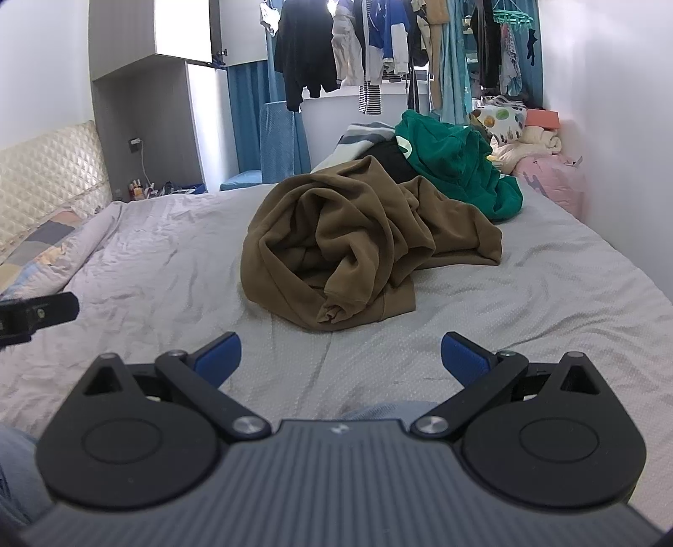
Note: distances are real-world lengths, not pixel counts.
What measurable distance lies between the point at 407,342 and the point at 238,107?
2.589 meters

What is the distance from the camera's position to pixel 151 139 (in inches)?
63.15

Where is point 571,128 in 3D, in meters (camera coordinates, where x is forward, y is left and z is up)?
(1.578, -1.553, 0.920)

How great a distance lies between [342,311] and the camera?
437 millimetres

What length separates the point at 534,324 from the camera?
399 mm

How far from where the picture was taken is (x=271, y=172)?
6.478ft

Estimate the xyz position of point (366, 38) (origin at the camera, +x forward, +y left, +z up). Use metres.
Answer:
(1.667, -0.131, 1.487)

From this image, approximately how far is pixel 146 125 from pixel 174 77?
0.361 metres

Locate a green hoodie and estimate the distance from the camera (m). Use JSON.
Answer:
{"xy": [459, 168], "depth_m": 0.686}

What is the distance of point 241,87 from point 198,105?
0.733 m

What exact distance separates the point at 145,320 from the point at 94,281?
34.5 cm

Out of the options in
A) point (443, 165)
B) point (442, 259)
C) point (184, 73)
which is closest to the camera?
point (442, 259)

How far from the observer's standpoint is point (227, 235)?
2.729ft

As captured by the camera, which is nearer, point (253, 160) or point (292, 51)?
point (292, 51)

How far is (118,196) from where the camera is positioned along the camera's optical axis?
4.766ft

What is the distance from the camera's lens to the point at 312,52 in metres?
1.425

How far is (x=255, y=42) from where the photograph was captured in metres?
2.007

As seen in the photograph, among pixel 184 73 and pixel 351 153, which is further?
pixel 184 73

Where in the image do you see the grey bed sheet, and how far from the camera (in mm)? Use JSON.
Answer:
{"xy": [547, 303], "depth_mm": 433}

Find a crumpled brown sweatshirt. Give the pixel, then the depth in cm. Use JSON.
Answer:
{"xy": [362, 244], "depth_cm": 43.7}
